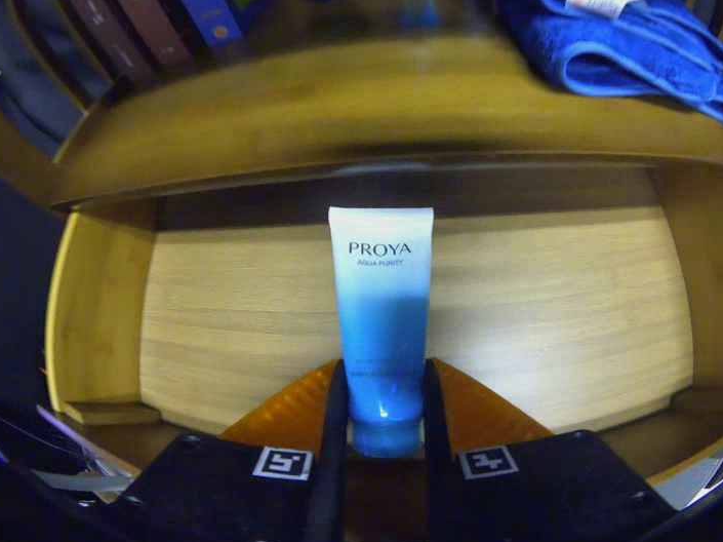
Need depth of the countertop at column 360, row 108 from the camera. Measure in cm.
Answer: Looks like 15.4cm.
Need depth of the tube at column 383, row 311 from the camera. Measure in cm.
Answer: Looks like 10.9cm.
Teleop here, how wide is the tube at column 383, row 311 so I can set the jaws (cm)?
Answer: Around 3.0cm, I'd say.
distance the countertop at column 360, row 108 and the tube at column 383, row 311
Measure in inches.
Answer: About 4.3in apart.
